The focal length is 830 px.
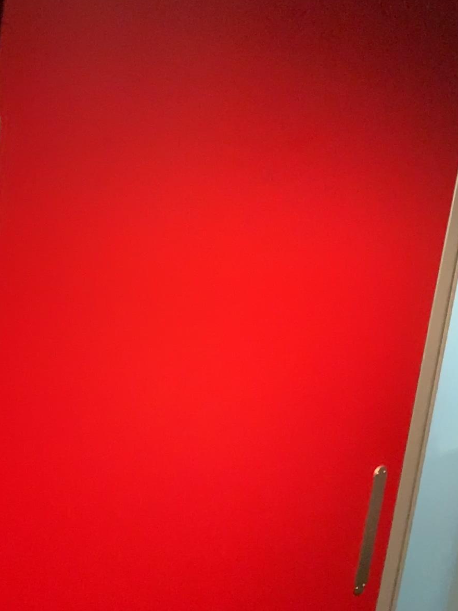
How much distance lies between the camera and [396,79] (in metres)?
1.26

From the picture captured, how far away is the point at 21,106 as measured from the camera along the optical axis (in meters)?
0.79

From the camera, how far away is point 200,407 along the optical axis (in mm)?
1107

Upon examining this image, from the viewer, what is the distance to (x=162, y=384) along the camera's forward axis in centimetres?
104

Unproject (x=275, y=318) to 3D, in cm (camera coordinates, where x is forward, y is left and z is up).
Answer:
(118, -6, -2)

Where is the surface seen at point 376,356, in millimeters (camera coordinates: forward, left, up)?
(1406, -242, -83)

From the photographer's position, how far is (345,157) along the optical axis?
3.99ft

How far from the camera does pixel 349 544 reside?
1.48 m

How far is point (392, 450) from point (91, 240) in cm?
80

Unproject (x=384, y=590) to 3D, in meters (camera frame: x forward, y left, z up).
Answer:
(1.61, -0.28, -0.52)

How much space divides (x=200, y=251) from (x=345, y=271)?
12.8 inches

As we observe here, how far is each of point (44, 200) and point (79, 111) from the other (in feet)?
0.33

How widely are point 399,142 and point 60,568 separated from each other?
2.62 ft

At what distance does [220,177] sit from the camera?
1.03 metres

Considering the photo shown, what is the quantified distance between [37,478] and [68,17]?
0.50m

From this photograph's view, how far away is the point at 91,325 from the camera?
0.93m

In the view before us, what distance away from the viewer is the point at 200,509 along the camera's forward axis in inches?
45.5
